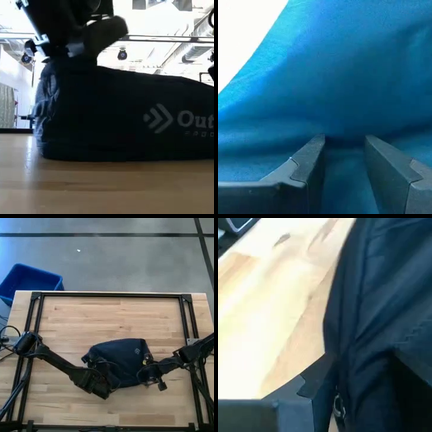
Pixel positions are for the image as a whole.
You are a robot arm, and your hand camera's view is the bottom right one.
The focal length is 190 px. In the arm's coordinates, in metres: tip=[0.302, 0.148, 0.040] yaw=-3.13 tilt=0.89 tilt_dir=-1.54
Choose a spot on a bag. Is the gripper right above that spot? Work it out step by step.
Bag: at (364, 378)
Going straight down, the gripper lands at: (364, 359)
Offset right in the picture ≈ -0.001 m
Offset up in the picture ≈ -0.011 m
Picture right, in the arm's axes = (cos(yaw), sin(yaw)) = (cos(-3.13), sin(-3.13)) = (-1.000, -0.012)
Picture up, in the arm's axes = (-sin(yaw), cos(yaw)) = (0.012, -1.000)
Move = offset right × picture right + offset up × picture up = -0.001 × (-1.000, -0.012) + (-0.011) × (0.012, -1.000) = (0.001, 0.011) m
New position = tip + move = (0.302, 0.148) + (0.001, 0.011) = (0.303, 0.159) m
Distance to move = √(0.001² + 0.011²) = 0.011 m
Lined up (within 0.02 m)? 0.011 < 0.02, so yes
